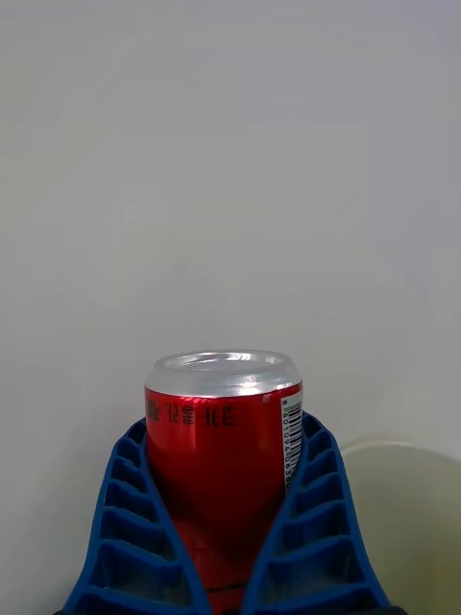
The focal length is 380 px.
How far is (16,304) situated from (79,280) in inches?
1.26

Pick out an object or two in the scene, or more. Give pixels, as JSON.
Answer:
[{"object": "can", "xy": [223, 452]}]

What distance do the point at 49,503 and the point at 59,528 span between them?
0.022 metres

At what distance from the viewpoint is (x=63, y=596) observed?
0.244m

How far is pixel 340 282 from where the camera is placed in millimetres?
307

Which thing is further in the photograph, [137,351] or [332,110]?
[332,110]

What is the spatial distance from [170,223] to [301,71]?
137 millimetres

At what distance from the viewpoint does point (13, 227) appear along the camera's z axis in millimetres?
181

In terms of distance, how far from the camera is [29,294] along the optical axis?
188 mm

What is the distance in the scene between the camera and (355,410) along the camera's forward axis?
36.5 cm

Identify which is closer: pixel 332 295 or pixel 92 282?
pixel 92 282

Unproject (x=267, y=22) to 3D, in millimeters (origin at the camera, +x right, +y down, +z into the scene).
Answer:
(23, -175, 228)

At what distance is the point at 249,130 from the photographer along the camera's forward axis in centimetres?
23.3

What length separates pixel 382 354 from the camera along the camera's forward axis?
0.362 metres

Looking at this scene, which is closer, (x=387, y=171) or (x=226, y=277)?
(x=226, y=277)

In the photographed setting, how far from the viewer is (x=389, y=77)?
28.7 cm

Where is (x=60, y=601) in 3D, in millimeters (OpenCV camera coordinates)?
(-110, 190, 244)

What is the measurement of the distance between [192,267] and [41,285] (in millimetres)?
84
